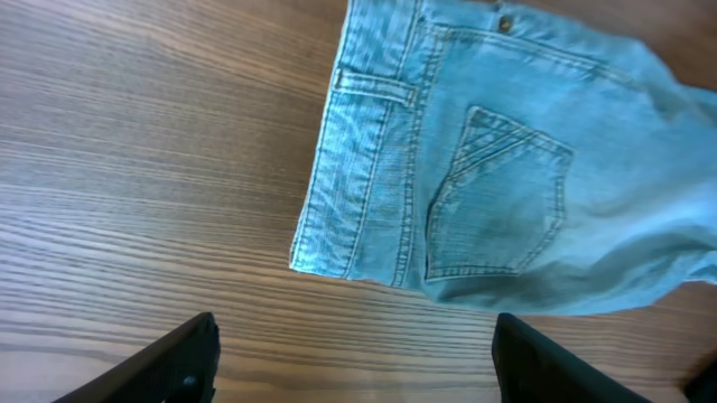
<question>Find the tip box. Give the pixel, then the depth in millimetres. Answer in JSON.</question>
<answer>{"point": null, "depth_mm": null}</answer>
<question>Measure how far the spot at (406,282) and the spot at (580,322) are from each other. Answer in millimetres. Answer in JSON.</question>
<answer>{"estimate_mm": 286}</answer>
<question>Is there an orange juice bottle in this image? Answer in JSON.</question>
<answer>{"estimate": false}</answer>
